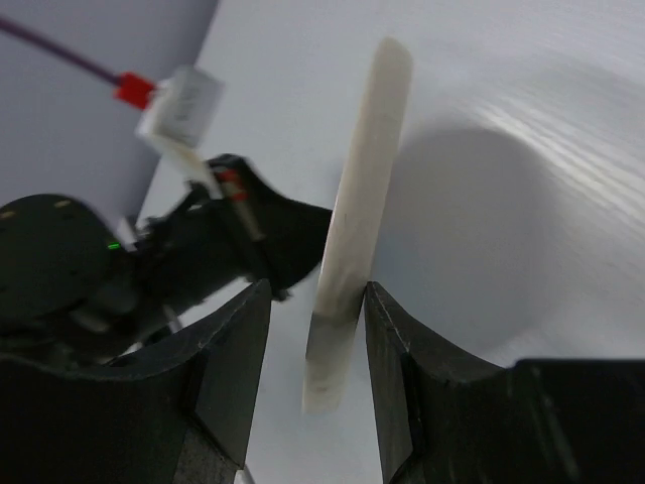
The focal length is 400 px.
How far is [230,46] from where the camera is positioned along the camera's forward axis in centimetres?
45.2

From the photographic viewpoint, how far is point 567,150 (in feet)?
0.727

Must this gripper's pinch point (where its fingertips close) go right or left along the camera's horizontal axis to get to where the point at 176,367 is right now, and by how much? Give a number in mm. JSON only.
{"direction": "left", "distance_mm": 21}

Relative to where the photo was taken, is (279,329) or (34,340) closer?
(34,340)

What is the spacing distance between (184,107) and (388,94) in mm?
119

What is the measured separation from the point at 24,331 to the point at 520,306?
25.3cm

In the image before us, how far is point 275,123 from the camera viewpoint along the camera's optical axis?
15.42 inches

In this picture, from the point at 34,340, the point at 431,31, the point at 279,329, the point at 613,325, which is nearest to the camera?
the point at 34,340

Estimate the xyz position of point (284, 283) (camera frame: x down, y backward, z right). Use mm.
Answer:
(30, -272, -32)

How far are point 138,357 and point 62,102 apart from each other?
1.984 feet

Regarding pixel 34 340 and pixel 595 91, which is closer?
pixel 34 340

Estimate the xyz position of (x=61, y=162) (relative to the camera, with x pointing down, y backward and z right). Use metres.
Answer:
(-0.115, -0.585, -0.402)

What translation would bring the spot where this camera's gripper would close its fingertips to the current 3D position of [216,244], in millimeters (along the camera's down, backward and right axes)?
(-16, -91, -64)

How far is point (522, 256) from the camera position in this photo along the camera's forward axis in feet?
0.776

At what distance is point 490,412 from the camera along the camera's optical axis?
0.133ft

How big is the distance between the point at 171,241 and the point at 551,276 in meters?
0.223

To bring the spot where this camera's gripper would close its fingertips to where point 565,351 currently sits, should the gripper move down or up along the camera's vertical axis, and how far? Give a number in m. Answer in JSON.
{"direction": "down", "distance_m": 0.044}

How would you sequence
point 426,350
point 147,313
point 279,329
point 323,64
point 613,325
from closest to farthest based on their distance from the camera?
point 426,350 < point 613,325 < point 147,313 < point 323,64 < point 279,329

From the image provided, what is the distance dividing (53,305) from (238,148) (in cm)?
29.8

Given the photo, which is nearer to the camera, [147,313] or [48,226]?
[48,226]

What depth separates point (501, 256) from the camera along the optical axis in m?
0.245

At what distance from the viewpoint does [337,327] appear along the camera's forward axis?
5.73 inches

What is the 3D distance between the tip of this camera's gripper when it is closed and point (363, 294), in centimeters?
1.8

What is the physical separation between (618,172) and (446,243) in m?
0.103

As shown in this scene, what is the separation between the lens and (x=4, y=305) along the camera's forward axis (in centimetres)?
15.5

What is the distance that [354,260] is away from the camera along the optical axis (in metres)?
0.144

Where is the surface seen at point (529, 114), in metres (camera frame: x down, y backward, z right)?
(-0.075, -0.235, 0.119)
